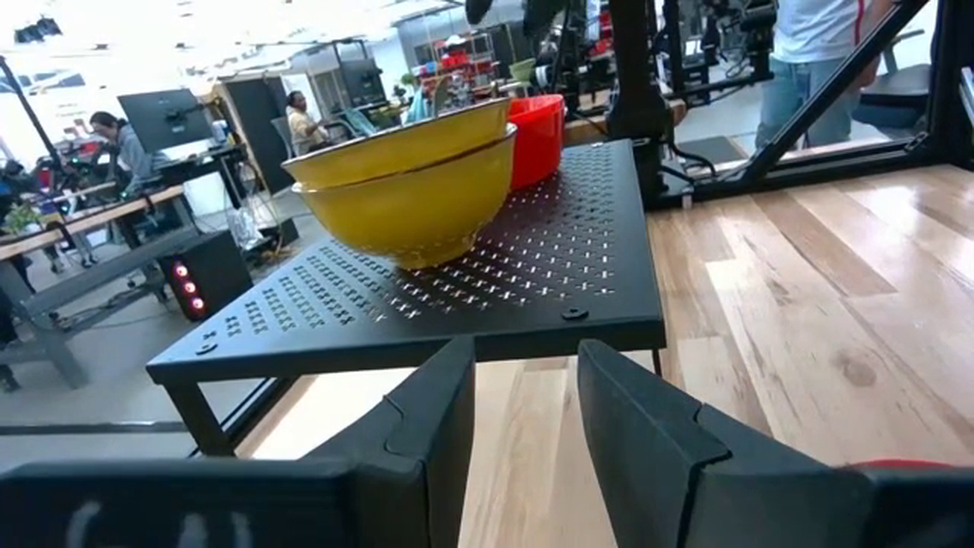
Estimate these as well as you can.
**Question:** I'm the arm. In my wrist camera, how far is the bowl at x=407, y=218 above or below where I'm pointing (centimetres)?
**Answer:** 0.3 cm up.

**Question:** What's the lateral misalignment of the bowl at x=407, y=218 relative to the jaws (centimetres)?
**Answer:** 5.0 cm left.

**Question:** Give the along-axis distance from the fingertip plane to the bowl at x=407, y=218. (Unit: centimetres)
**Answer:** 13.0 cm.

